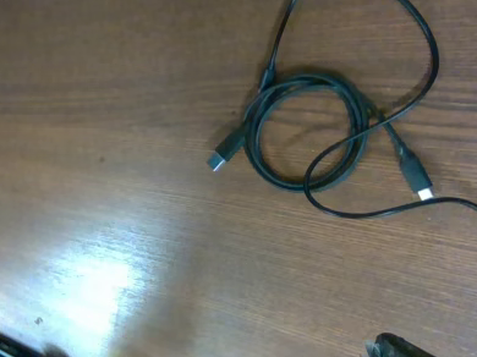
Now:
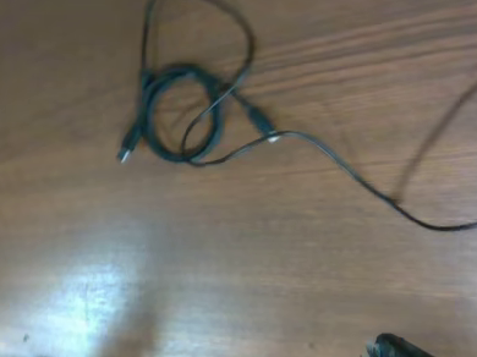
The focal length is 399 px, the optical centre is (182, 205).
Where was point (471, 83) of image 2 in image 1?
out of view
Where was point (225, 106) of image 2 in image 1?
[371, 139]
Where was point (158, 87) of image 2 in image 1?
[283, 91]
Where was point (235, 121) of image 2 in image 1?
[378, 160]
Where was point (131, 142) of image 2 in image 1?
[230, 149]
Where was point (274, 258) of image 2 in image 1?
[376, 331]
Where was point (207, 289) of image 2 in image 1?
[275, 338]
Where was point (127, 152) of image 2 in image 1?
[223, 160]
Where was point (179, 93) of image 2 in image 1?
[309, 105]
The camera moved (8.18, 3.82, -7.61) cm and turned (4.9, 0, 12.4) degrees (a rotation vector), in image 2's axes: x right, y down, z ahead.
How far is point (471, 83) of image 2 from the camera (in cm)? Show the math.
Match in image 1: out of view, so can't triangulate
Estimated depth: about 27.0 cm
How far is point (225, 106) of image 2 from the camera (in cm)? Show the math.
Match in image 1: (371, 139)
Lens distortion: small
Corrected for the turn = (371, 139) rotated by (-4.9, 0, -12.4) degrees = (354, 135)
Parallax in x = 354 - 225 = 129 px
Pixels from centre = 354 - 182 = 172 px
Depth = (focal length * move right - pixels from centre * move ahead) / parallax = (399 * 8.18 - 172 * (-7.61)) / 129 = (3263.82 - (-1308.92)) / 129 = 4572.74 / 129 = 35.4 cm
